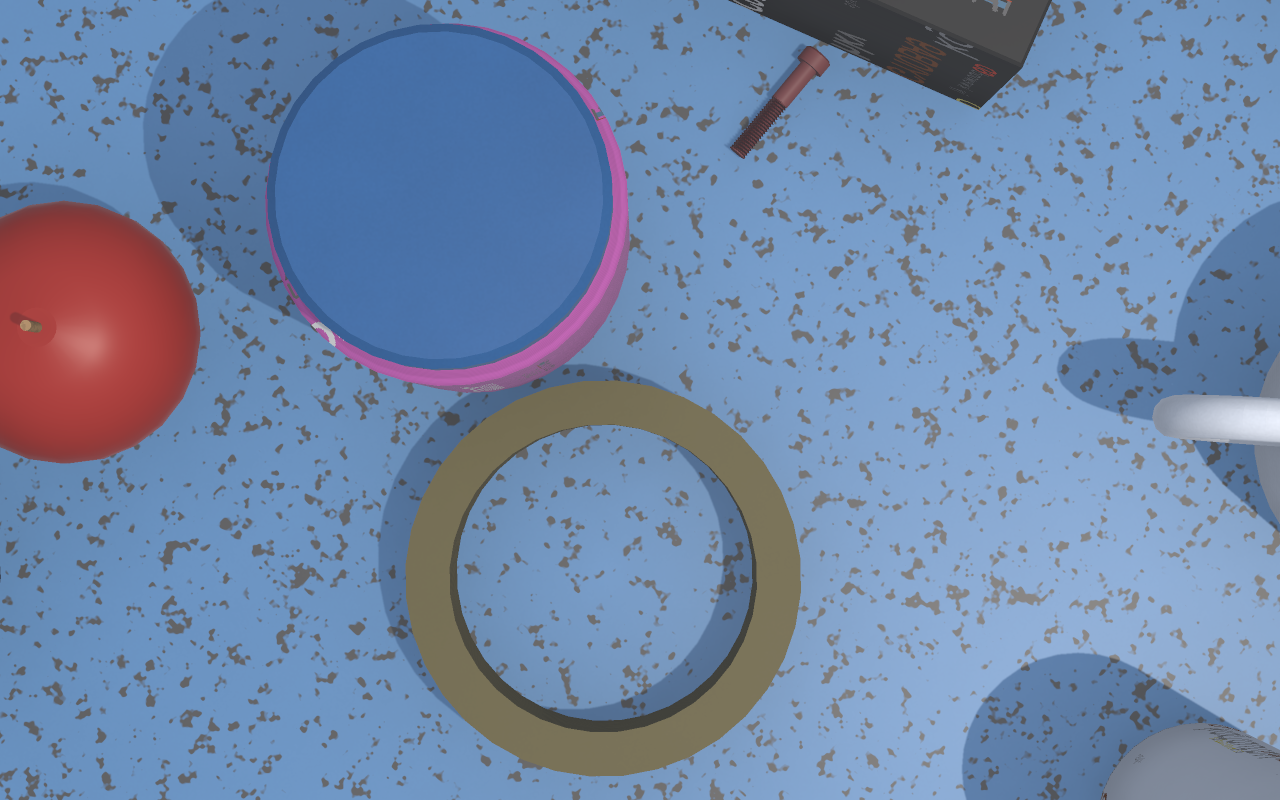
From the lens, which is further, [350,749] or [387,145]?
[350,749]

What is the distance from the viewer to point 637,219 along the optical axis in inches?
24.30

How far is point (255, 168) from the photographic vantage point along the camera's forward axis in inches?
24.30

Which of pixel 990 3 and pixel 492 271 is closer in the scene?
pixel 492 271

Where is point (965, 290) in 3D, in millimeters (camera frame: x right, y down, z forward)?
(84, -28, 617)

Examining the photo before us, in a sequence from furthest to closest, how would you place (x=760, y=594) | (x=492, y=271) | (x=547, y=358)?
(x=760, y=594)
(x=547, y=358)
(x=492, y=271)

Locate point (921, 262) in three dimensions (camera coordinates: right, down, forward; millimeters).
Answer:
(72, -35, 617)

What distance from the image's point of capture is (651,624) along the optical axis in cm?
61.6

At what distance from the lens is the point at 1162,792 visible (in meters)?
0.560

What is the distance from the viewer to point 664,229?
0.617 meters

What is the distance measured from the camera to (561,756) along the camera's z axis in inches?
23.27

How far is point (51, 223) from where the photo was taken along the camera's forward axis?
22.36 inches

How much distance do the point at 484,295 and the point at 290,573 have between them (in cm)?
14.2

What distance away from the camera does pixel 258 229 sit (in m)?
0.617

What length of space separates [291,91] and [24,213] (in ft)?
0.263

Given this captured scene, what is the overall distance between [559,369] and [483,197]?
118 mm
